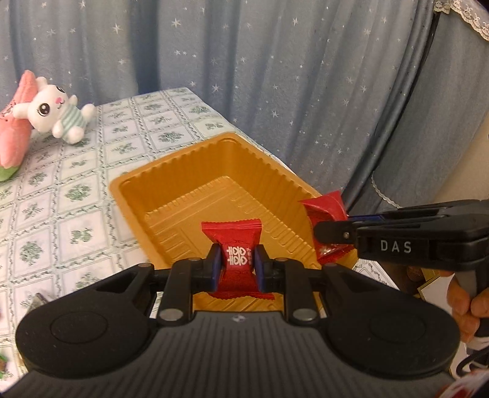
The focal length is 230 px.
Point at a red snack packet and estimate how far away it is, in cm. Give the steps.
Position in the image: (234, 238)
Edge pixels: (233, 221), (241, 297)
Span in the image = √((241 − 233)² + (297 − 221)²) = 76 px
Physical span ≈ 5.2 cm
Depth = focal length × physical span ÷ span in the image = 230 × 5.2 ÷ 76 = 15.7 cm
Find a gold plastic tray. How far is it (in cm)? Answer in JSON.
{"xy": [183, 171], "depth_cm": 32.8}
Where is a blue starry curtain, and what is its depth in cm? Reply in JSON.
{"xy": [275, 77], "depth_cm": 74.1}
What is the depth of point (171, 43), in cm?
58.1
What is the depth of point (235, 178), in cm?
37.6
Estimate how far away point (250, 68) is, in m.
0.718
